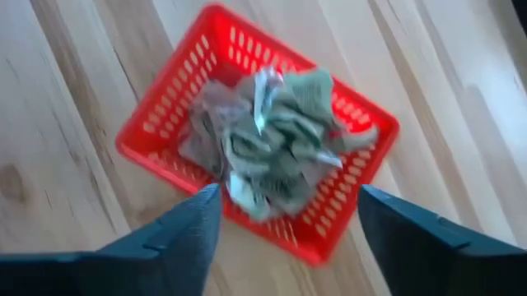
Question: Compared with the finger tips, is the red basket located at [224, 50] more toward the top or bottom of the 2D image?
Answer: Top

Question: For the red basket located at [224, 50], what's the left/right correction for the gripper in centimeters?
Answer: 4.4 cm to the left

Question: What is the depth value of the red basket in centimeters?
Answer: Roughly 20.2 cm

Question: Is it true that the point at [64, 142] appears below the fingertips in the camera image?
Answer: No

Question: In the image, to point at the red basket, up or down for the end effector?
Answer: Up

